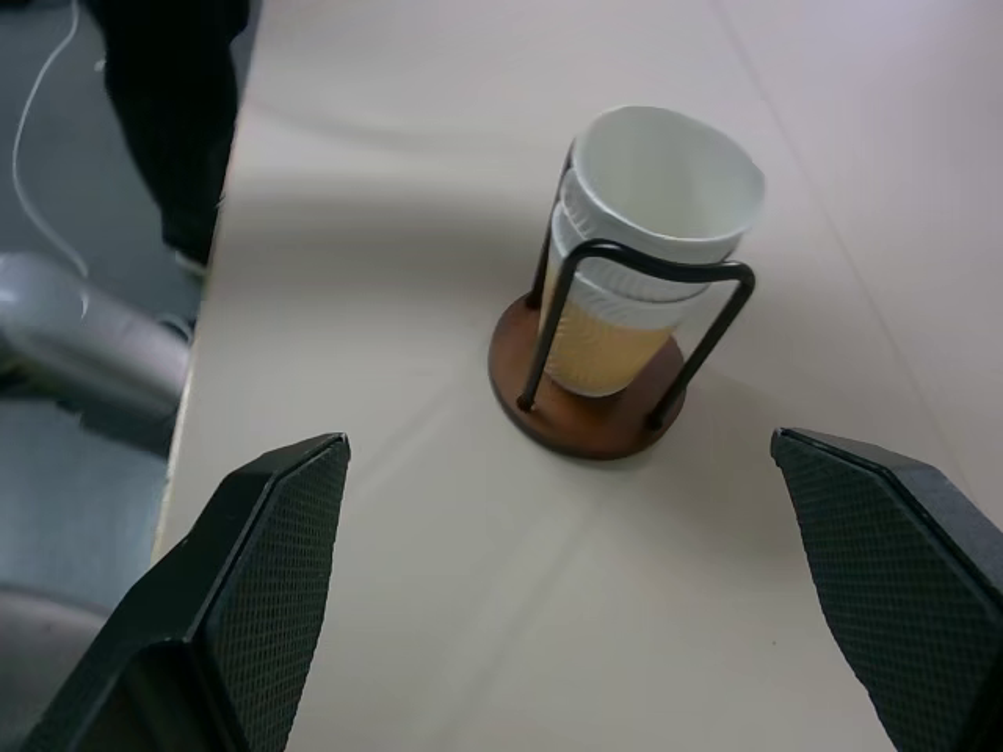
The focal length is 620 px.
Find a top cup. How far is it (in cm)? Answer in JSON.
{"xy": [660, 184], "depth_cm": 25.2}
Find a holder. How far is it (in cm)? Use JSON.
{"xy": [615, 426], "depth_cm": 29.0}
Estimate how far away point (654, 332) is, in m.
0.241
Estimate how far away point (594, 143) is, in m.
0.236
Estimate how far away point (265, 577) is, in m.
0.068
